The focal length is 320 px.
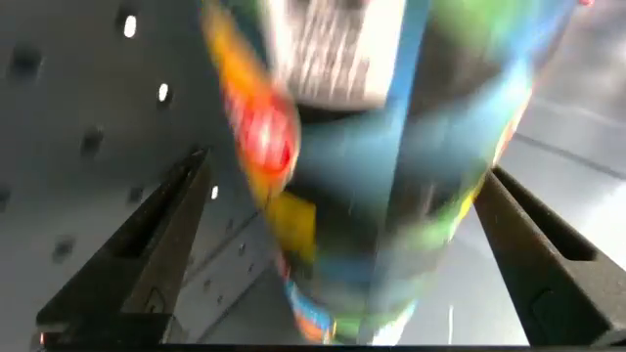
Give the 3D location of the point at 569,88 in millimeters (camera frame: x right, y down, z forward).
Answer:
(259, -94, 326)

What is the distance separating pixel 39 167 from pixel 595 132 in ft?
1.244

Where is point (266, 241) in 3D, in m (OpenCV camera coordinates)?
(-0.029, 0.036, 0.194)

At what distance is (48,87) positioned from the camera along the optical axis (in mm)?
78

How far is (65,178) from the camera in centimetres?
9.0

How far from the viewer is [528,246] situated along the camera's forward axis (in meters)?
0.086

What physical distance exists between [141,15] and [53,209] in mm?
61

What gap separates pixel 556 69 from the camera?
0.349 meters

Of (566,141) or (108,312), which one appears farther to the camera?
(566,141)

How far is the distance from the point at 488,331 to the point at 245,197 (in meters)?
0.155

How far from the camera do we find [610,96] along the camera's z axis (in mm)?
316

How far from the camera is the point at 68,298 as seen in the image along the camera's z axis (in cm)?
6.5

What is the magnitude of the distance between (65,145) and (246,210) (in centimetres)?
8.9

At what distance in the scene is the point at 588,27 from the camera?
1.329ft

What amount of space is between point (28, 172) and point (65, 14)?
0.041 meters

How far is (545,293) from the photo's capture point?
0.264ft

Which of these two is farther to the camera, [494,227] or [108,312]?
[494,227]

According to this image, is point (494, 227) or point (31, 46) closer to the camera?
point (31, 46)

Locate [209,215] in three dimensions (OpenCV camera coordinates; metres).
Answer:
(-0.047, 0.015, 0.143)

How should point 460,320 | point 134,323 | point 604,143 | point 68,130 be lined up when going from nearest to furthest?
point 134,323
point 68,130
point 460,320
point 604,143

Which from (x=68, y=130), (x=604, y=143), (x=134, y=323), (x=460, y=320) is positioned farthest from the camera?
(x=604, y=143)

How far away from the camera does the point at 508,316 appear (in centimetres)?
18.6
